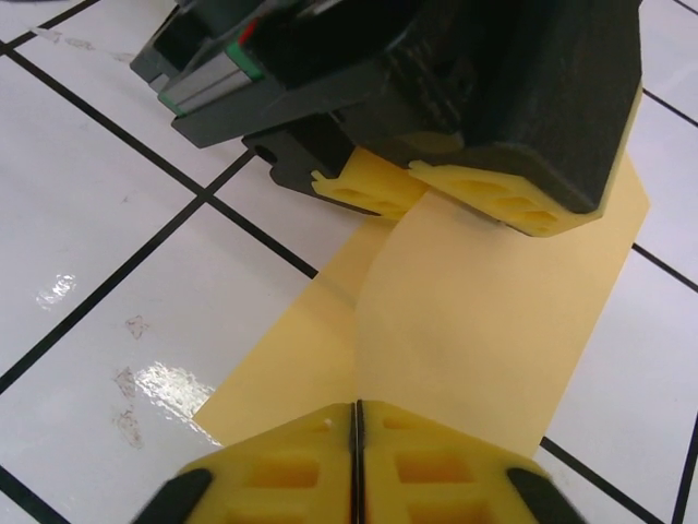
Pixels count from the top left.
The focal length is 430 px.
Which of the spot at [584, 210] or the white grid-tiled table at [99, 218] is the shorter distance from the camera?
the spot at [584, 210]

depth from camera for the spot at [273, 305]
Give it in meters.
0.147 m

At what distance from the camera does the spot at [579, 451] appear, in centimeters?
14.8 cm

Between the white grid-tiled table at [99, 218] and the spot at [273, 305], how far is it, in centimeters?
6.7 cm

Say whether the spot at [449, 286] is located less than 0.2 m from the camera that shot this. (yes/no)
yes

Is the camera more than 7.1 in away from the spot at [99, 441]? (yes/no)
no

